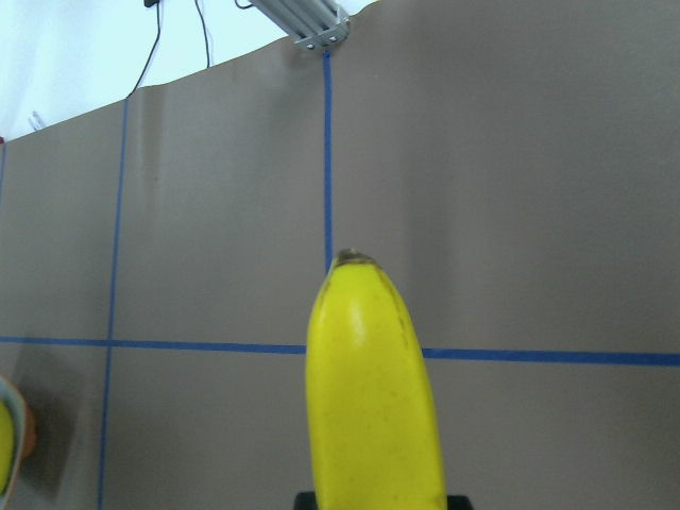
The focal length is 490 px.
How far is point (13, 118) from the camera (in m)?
1.242
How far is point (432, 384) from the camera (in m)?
0.480
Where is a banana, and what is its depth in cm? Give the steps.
Position in the image: (374, 435)
Edges: (306, 387), (427, 377)
Size in the image = √((427 − 306)² + (387 − 377)²) = 121 px
True size ≈ 3.4 cm
Depth = focal length × true size / size in the image = 490 × 3.4 / 121 = 13.8 cm
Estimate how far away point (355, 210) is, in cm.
55.4
